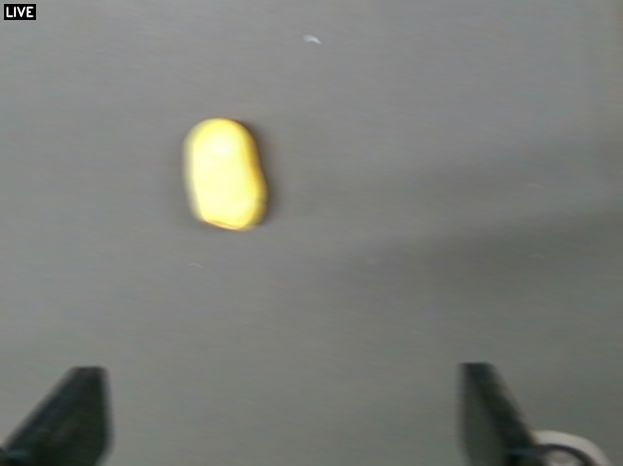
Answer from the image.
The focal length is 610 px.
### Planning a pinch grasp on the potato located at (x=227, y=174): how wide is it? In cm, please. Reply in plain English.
I'd say 5.9 centimeters.

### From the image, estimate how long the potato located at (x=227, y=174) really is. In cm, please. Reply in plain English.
Best guess, 8.9 centimeters.

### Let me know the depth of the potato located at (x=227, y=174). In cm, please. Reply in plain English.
The camera is 48.2 centimeters from the potato located at (x=227, y=174).

